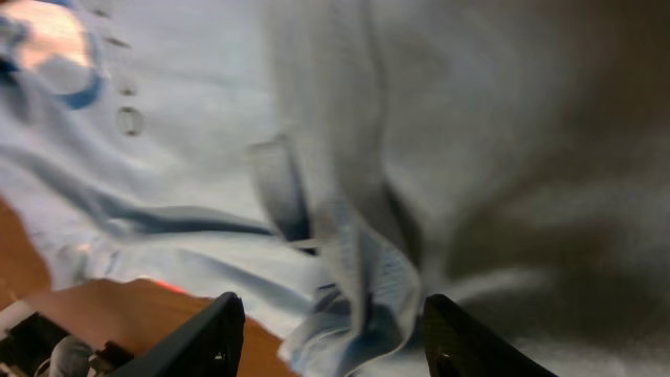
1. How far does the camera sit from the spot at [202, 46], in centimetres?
Approximately 12.2 cm.
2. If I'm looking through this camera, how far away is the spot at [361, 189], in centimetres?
Close to 11.6 cm.
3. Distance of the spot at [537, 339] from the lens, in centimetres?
About 11.2 cm.
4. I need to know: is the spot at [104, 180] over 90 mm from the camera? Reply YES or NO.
YES
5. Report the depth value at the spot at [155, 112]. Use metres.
Roughly 0.152 m from the viewpoint.
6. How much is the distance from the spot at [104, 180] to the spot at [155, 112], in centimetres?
7.3 cm or so.
